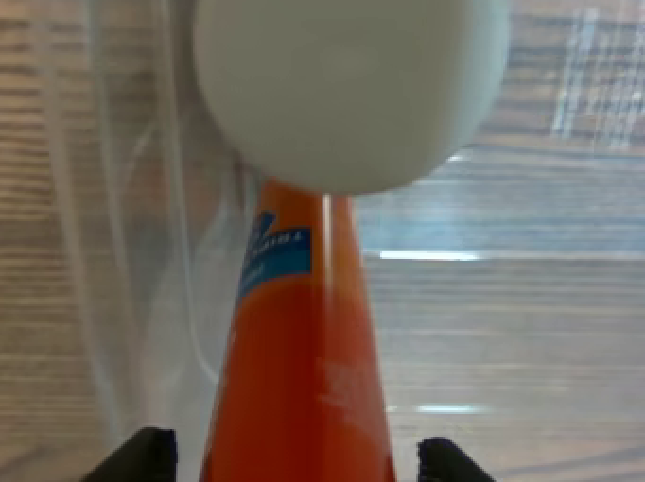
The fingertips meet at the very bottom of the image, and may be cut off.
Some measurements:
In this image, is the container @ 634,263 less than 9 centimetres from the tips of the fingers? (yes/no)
No
